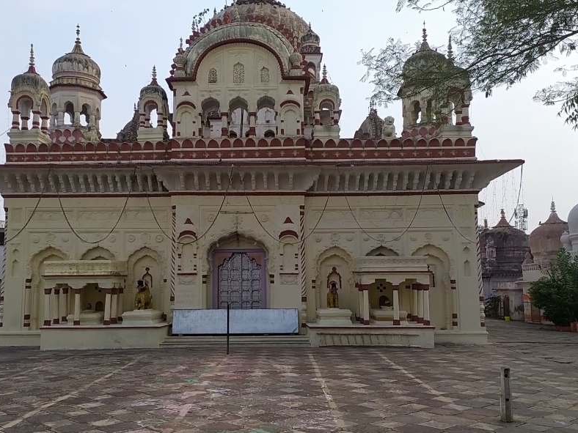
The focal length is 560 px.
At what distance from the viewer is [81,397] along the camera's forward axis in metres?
7.36

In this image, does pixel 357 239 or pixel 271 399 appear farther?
pixel 357 239

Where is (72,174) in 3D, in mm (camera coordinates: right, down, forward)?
(-6036, -1167, 15400)

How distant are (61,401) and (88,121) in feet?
49.9

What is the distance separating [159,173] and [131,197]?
129 centimetres

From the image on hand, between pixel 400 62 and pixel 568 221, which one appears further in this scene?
pixel 568 221

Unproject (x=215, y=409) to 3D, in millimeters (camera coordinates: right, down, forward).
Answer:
(-877, 2299, 6655)

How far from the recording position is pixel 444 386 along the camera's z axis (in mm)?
8238

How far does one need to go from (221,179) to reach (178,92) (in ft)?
9.66

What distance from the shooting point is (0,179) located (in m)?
15.6

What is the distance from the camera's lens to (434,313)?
1554 centimetres

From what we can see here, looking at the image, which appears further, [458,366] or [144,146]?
[144,146]

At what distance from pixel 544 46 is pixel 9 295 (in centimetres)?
1443

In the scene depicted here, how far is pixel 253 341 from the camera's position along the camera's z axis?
1390 centimetres

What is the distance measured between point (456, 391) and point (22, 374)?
7.09 m

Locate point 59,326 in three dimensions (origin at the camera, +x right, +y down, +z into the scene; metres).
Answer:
(-5.63, 2.70, 13.58)

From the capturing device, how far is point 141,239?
1559cm

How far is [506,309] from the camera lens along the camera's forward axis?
92.4ft

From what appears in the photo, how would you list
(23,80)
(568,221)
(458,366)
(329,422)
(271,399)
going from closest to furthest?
1. (329,422)
2. (271,399)
3. (458,366)
4. (23,80)
5. (568,221)

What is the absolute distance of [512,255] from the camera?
110 feet

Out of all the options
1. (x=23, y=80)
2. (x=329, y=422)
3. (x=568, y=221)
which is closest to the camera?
(x=329, y=422)

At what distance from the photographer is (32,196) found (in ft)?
51.2

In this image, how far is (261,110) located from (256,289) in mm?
7801
